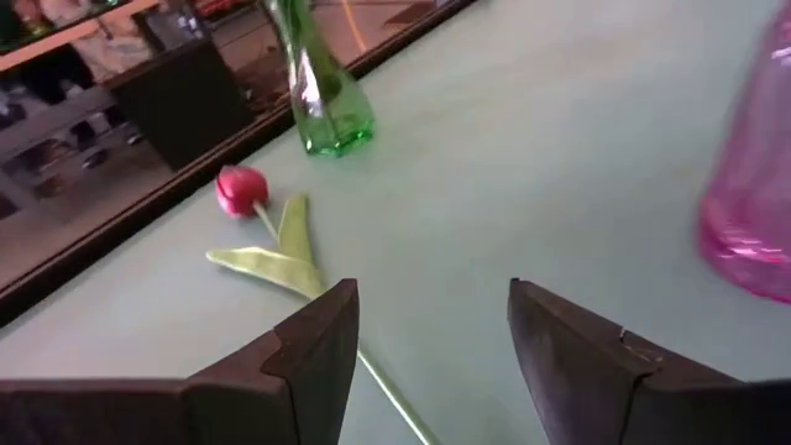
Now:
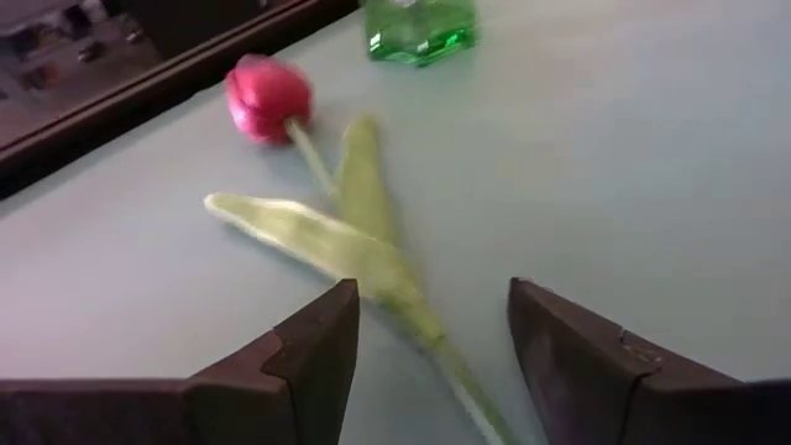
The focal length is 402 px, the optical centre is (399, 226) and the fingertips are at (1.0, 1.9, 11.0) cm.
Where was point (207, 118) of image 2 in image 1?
[201, 207]
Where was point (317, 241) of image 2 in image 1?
[268, 267]
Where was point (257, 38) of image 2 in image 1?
[231, 152]
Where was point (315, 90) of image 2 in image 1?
[272, 180]
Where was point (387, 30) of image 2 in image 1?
[314, 135]
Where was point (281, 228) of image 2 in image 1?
[250, 262]
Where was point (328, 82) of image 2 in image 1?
[278, 174]
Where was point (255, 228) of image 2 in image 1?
[235, 266]
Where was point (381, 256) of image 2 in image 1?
[304, 269]
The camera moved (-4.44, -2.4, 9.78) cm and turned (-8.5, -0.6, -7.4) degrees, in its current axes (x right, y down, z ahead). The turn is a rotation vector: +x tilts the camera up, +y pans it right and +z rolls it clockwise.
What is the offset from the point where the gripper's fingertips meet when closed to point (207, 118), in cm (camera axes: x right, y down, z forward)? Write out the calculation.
Match in image 1: (201, 207)
Lens distortion: small
Corrected for the turn = (201, 207) rotated by (8.5, 0.6, 7.4) degrees = (210, 121)
Shift in x = 210 - 207 = 3 px, too small to triangulate
Depth ~ 21.0 cm
Right of the camera = (x - centre x) * depth / focal length = (207 - 399) * 21.0 / 402 = -10.0 cm
Down from the camera = (y - centre y) * depth / focal length = (118 - 226) * 21.0 / 402 = -5.6 cm
From the fingertips = (right, down, depth) - fingertips = (-10.0, -5.6, 21.0) - (1.0, 1.9, 11.0) = (-11.0, -7.5, 10.0) cm
Between the fingers? no
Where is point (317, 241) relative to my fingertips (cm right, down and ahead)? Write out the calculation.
Match in image 1: (268, 267)
Lens distortion: small
Corrected for the turn = (268, 267) rotated by (8.5, 0.6, 7.4) degrees = (272, 190)
Shift in y = 190 - 241 = -51 px
Pixels from centre = 190 - 226 = -36 px
Depth = (focal length * move down - pixels from centre * move ahead) / shift = (402 * (-2.4) - (-36) * 9.78) / (-51) = (-964.8 - (-352.08)) / (-51) = -612.72 / (-51) = 12.0 cm
Right of the camera = (x - centre x) * depth / focal length = (317 - 399) * 12.0 / 402 = -2.4 cm
Down from the camera = (y - centre y) * depth / focal length = (241 - 226) * 12.0 / 402 = 0.4 cm
From the fingertips = (right, down, depth) - fingertips = (-2.4, 0.4, 12.0) - (1.0, 1.9, 11.0) = (-3.4, -1.5, 1.0) cm
Between the fingers? maybe
